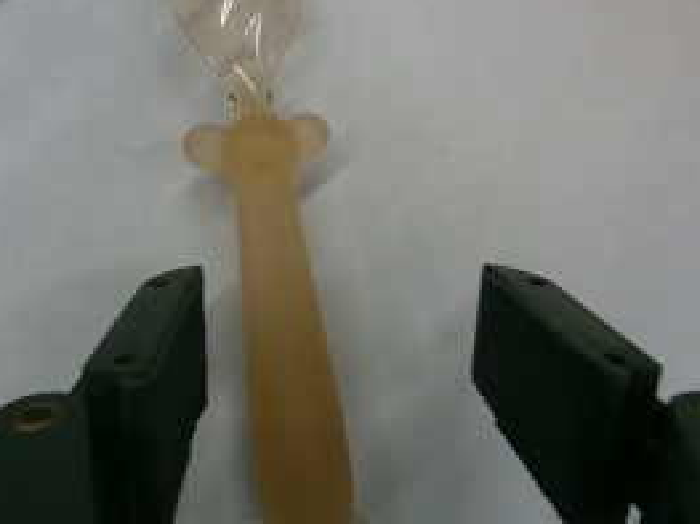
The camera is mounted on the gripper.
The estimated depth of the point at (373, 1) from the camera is 13cm.
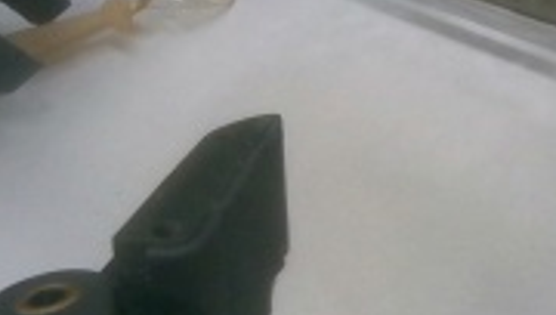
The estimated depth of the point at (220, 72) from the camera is 30cm.
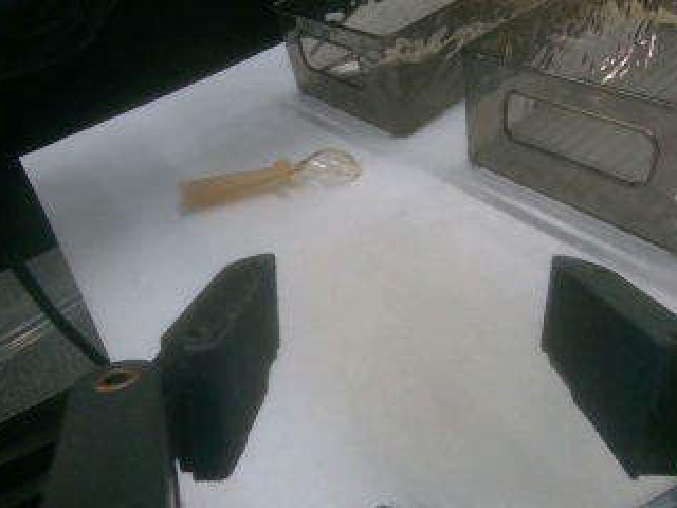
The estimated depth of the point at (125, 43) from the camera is 107cm.
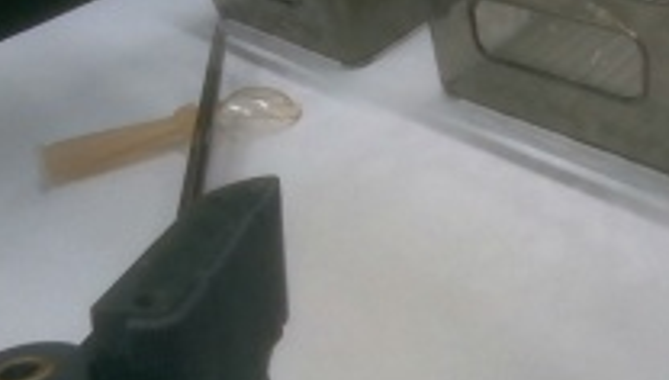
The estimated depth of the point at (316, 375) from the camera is 24cm.
